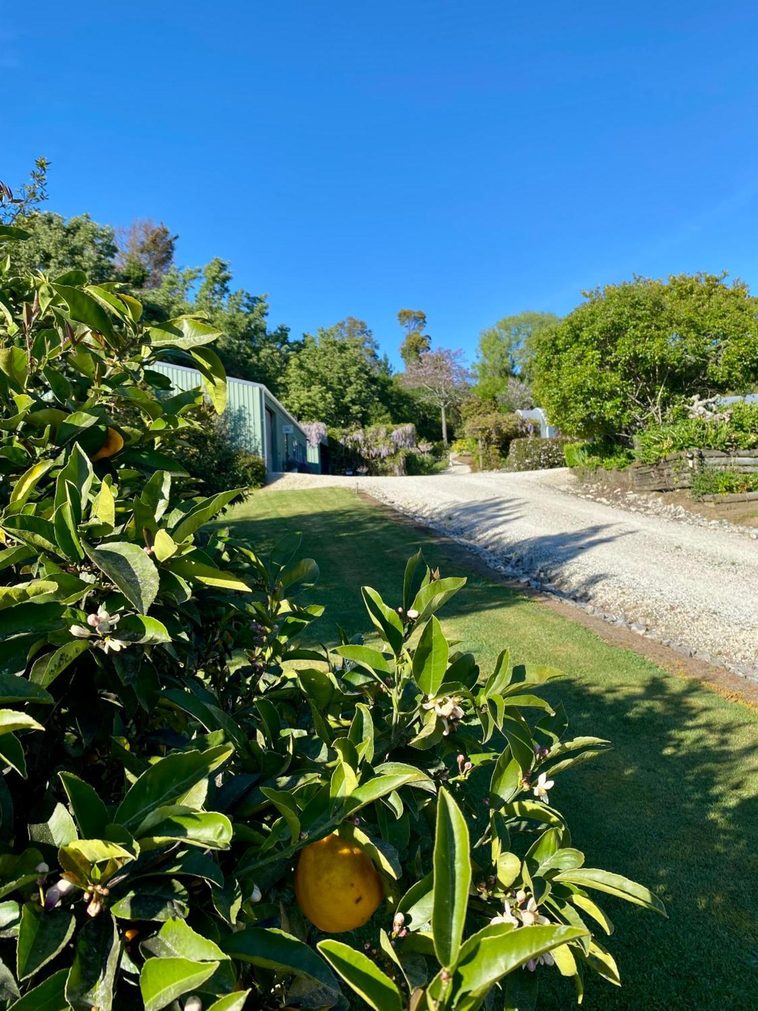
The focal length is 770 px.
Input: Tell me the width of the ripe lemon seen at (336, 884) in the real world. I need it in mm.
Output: Roughly 66 millimeters.
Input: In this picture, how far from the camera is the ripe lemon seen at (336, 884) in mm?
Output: Roughly 531 millimeters.
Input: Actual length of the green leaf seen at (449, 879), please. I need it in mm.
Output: Roughly 114 millimeters.
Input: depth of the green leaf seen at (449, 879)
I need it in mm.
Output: Roughly 508 millimeters.
